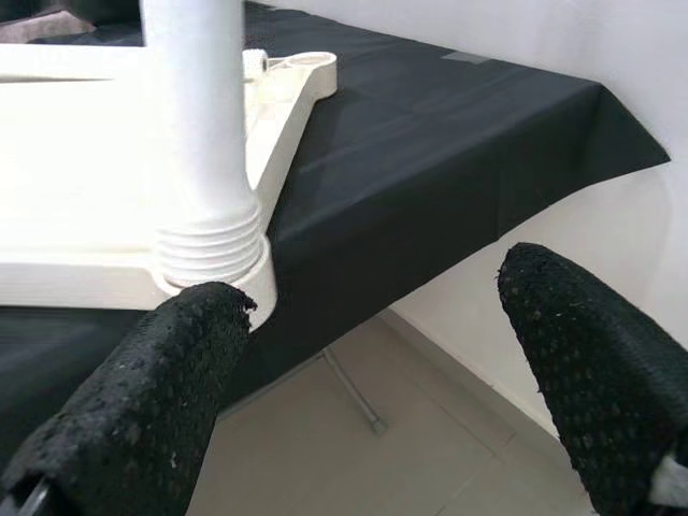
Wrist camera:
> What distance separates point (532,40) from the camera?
52.2 cm
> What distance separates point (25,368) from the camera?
20.4 cm
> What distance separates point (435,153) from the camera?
34.2 cm
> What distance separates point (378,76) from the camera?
50.8 cm
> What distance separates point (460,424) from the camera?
87.4 cm
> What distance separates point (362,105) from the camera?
43.0 cm
